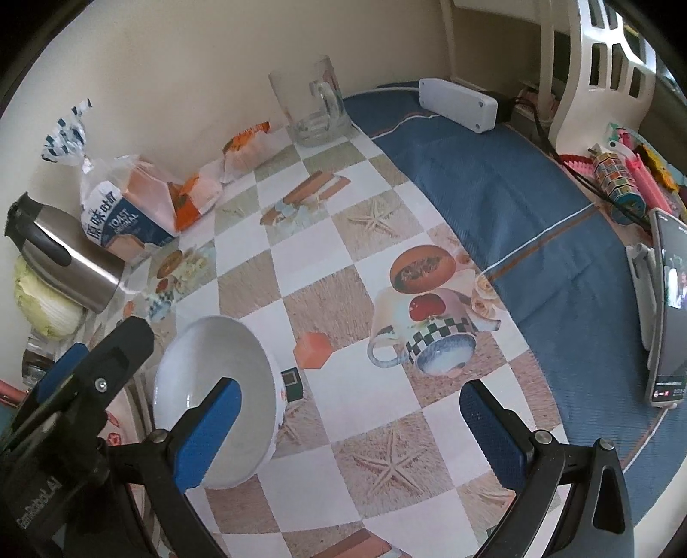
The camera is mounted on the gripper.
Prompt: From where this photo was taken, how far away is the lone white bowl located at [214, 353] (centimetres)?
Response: ~17.3 cm

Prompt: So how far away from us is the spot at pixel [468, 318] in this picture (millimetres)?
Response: ~171 mm

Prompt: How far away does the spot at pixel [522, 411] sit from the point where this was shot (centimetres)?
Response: ~13.5 cm

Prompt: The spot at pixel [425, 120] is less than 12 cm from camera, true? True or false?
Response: False

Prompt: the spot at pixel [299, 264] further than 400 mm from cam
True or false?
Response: False

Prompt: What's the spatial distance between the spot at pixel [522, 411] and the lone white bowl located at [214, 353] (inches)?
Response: ~8.6 in

